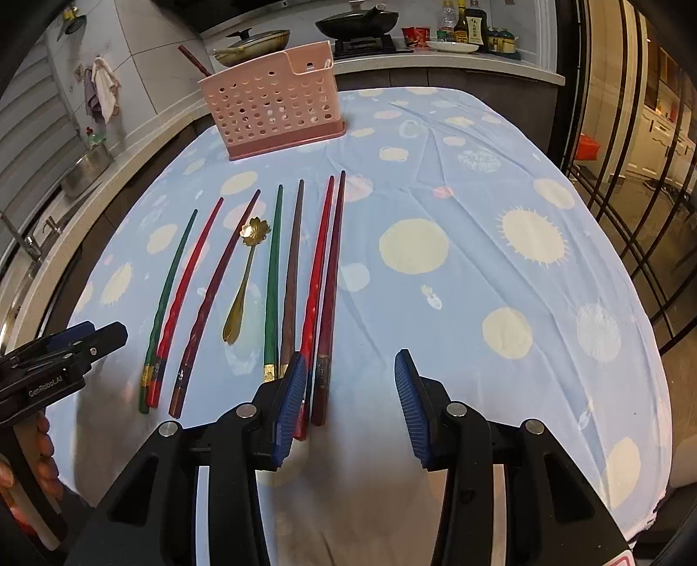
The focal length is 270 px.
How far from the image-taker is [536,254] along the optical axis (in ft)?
0.56

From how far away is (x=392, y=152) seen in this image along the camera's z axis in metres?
0.28

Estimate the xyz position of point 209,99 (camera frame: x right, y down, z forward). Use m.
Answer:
(-0.198, -0.272, 0.269)

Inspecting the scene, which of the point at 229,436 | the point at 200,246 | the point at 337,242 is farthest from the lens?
the point at 200,246

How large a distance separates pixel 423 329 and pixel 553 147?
1144 mm

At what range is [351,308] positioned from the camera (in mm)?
172

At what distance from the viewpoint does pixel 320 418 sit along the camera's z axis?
13.4cm

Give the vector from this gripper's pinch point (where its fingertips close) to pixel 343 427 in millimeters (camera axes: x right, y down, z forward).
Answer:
(-5, 34, 1)

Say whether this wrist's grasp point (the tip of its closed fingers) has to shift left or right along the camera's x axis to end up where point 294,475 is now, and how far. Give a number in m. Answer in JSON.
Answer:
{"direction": "left", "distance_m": 0.031}

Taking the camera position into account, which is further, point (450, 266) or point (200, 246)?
point (200, 246)

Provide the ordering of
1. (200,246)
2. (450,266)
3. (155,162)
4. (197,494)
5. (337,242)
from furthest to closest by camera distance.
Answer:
(155,162) > (200,246) > (337,242) > (450,266) > (197,494)

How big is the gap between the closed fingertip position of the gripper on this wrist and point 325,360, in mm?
29

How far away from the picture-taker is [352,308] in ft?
0.56

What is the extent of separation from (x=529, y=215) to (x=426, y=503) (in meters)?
0.23

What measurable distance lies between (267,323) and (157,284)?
0.494ft

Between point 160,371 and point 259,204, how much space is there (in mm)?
186

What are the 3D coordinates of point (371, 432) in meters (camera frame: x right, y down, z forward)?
(0.011, 0.072, 0.126)

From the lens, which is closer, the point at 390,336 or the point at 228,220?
the point at 390,336

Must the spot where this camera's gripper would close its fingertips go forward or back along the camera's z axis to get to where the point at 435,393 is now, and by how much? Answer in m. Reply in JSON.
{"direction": "back", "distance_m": 0.042}

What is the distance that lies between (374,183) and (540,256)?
16.5 cm

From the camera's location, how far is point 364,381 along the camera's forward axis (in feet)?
0.47

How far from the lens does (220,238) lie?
0.787 ft

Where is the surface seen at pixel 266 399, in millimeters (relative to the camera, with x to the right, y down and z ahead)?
(-29, 37, 86)

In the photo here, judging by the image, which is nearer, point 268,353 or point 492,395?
point 492,395

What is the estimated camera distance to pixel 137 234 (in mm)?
296

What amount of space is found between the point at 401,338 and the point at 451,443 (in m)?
0.09

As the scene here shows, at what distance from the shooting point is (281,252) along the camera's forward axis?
0.21 metres
